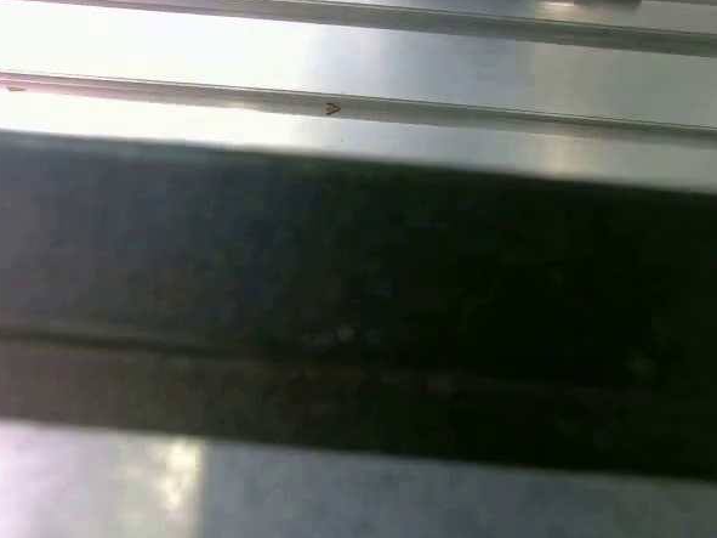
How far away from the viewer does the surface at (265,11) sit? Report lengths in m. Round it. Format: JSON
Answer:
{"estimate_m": 0.20}
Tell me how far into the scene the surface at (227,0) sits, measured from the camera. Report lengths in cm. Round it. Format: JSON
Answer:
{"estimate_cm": 20}
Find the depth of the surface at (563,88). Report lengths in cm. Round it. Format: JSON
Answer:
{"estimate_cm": 20}
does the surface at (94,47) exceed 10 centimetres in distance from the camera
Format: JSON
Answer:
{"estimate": true}
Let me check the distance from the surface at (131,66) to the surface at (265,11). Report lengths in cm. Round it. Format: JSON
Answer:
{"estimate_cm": 6}
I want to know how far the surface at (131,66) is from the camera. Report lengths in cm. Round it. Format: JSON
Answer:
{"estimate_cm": 20}
